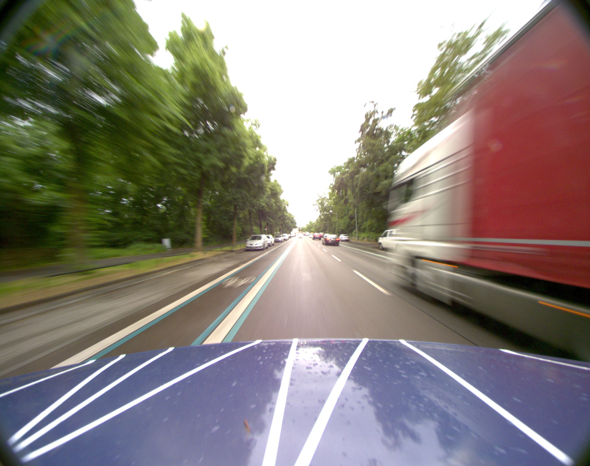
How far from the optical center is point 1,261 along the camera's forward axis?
849cm

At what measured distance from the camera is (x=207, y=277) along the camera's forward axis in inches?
332

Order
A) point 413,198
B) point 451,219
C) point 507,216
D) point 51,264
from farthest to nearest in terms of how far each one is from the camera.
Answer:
point 51,264 > point 413,198 > point 451,219 > point 507,216

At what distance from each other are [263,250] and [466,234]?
59.3ft

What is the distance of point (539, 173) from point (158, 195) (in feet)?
88.3

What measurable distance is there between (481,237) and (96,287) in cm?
942

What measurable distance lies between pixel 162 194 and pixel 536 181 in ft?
87.3

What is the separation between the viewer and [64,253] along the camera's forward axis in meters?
10.8

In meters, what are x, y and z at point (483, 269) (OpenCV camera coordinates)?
(2.72, 0.50, 3.01)

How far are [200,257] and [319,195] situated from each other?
220 feet

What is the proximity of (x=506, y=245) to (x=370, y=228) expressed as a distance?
1408 inches

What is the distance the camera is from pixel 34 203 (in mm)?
10205

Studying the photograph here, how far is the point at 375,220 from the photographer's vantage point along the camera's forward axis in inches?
1496

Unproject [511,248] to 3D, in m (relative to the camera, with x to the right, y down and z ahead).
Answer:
(2.84, 0.17, 2.74)

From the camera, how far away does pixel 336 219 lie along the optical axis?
6312cm

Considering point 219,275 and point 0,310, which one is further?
point 219,275

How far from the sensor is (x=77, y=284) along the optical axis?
6.19m

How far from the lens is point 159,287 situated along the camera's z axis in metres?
6.97

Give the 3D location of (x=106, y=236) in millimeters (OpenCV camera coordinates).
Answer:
(-15876, 81, 17333)

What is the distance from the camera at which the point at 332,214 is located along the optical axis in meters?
75.9

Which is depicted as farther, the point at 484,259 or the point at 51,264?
the point at 51,264

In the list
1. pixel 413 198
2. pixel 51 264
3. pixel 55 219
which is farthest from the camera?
pixel 55 219

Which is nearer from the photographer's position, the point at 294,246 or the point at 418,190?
the point at 418,190
